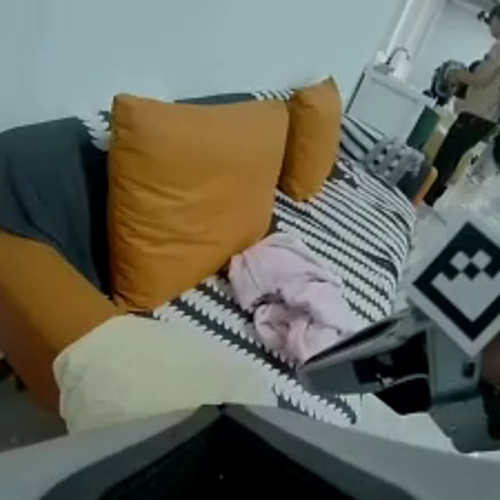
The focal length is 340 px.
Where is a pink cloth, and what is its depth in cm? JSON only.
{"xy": [287, 292], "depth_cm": 60.2}
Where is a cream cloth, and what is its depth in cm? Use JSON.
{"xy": [154, 372], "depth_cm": 32.4}
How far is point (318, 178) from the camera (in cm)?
115.9
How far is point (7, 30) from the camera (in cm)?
35.7
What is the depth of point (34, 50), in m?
0.41
